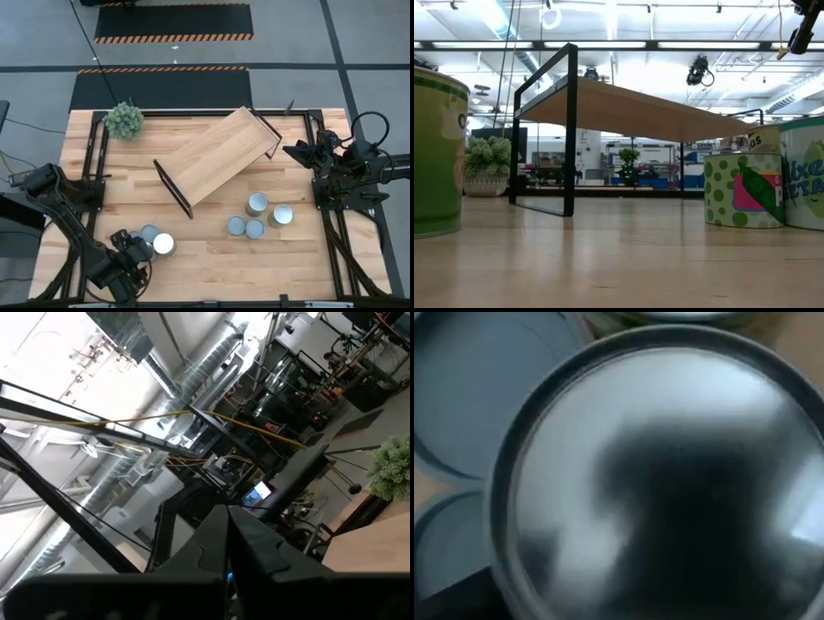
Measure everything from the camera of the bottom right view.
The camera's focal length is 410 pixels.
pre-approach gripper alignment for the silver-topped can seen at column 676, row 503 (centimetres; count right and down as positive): (-0.5, -2.8)
